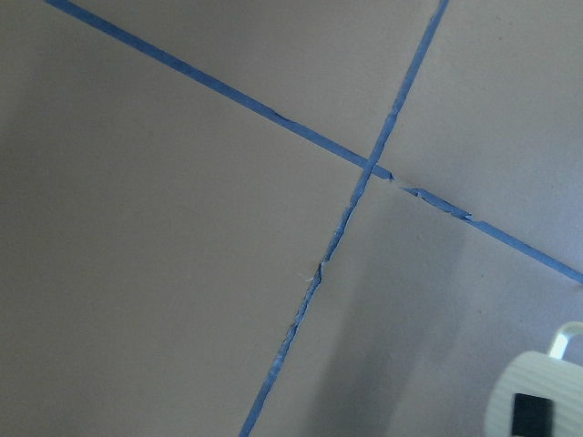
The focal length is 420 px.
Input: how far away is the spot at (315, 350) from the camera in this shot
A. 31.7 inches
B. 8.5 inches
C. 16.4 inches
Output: C
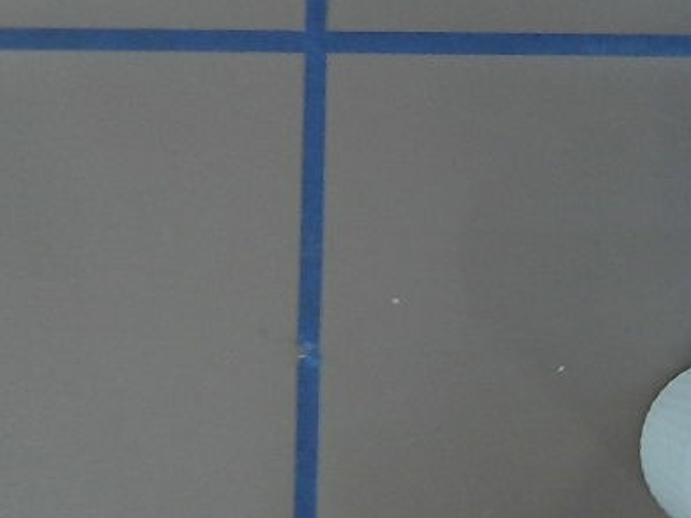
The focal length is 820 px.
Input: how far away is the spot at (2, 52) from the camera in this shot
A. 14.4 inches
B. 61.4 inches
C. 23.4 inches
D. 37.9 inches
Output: A
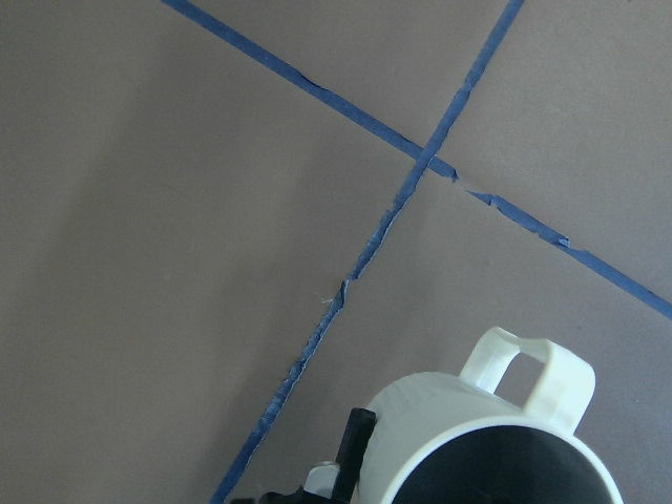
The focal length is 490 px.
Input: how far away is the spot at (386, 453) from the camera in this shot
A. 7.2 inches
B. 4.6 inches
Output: A
